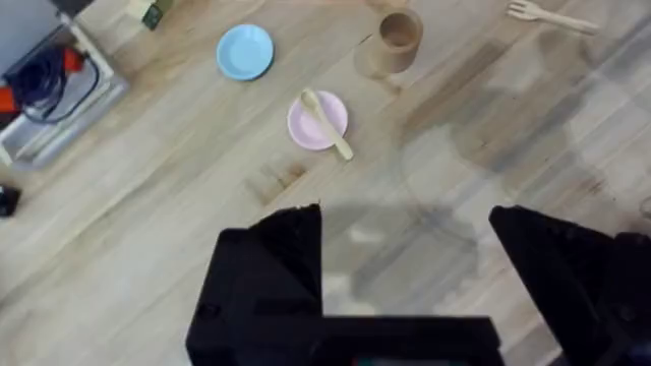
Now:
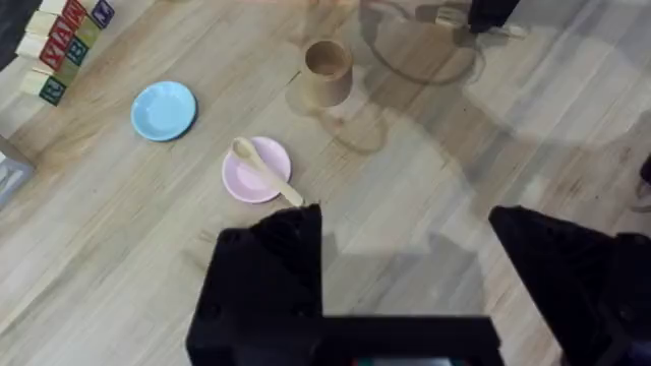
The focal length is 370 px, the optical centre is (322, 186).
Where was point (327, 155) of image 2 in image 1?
[381, 117]
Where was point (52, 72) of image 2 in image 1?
[154, 1]
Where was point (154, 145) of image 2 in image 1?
[232, 82]
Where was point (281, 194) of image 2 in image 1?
[335, 146]
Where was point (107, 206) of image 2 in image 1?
[188, 129]
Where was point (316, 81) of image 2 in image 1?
[385, 49]
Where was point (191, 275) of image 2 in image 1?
[251, 200]
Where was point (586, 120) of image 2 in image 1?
[626, 127]
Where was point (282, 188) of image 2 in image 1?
[337, 140]
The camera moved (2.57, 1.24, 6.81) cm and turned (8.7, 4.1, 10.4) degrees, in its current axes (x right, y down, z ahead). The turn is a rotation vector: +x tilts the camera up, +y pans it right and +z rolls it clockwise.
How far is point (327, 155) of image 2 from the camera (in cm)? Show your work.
Match in image 1: (381, 117)
Lens distortion: small
Without the rotation = (381, 117) rotated by (-8.7, -4.1, -10.4) degrees = (345, 167)
Shift in x = 345 - 327 = 18 px
Pixels from centre = 345 - 322 = 23 px
Depth = (focal length × move right - pixels from centre × move ahead) / shift = (370 × 2.57 - 23 × 6.81) / 18 = (950.9 - 156.63) / 18 = 794.27 / 18 = 44.1 cm
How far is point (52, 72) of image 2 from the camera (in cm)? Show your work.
Match in image 1: (154, 1)
Lens distortion: small
Without the rotation = (154, 1) rotated by (-8.7, -4.1, -10.4) degrees = (106, 95)
Shift in x = 106 - 52 = 54 px
Pixels from centre = 106 - 322 = -216 px
Depth = (focal length × move right - pixels from centre × move ahead) / shift = (370 × 2.57 - (-216) × 6.81) / 54 = (950.9 - (-1470.96)) / 54 = 2421.86 / 54 = 44.8 cm
